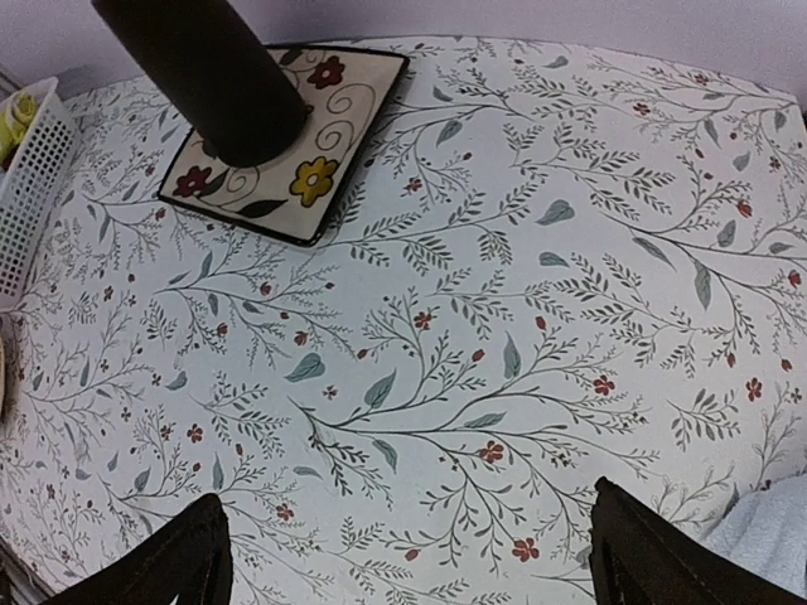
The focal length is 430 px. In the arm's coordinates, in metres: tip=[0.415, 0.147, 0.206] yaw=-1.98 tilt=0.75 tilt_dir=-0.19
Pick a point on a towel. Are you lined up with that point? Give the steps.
Towel: at (747, 541)
Spot straight below the gripper: (467, 455)
Gap right in the image ≈ 0.214 m
Gap up in the image ≈ -0.094 m
Image right, in the arm's axes = (cos(yaw), sin(yaw)) = (cos(-1.98), sin(-1.98)) = (-0.398, -0.917)
Image up, in the arm's axes = (-sin(yaw), cos(yaw)) = (0.917, -0.398)
Move = gap right × image right + gap up × image up = 0.214 × (-0.398, -0.917) + (-0.094) × (0.917, -0.398) = (-0.171, -0.159) m
Target = tip + move = (0.415, 0.147) + (-0.171, -0.159) = (0.244, -0.012) m
Length of the move = √((-0.171)² + (-0.159)²) = 0.233 m
Lined up (within 0.02 m)? 0.233 ≥ 0.02, so no
